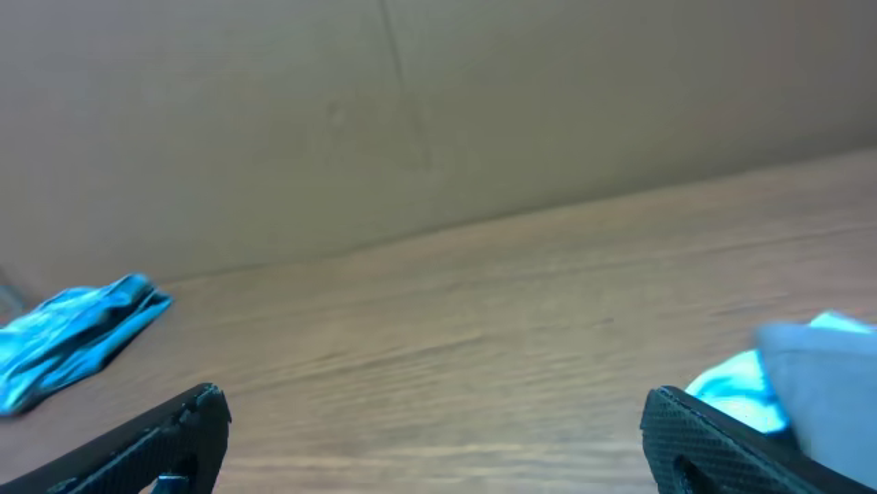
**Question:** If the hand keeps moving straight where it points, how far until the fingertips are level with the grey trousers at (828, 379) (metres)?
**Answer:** 0.115

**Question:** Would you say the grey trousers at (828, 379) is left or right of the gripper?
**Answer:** right

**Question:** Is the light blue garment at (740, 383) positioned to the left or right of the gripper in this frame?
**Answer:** right

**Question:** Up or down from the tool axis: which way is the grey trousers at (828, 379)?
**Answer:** down

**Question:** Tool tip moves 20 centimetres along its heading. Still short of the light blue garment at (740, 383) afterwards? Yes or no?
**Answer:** No

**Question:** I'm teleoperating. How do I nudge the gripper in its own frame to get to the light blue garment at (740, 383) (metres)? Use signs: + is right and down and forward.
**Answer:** [0.191, 0.122, 0.145]

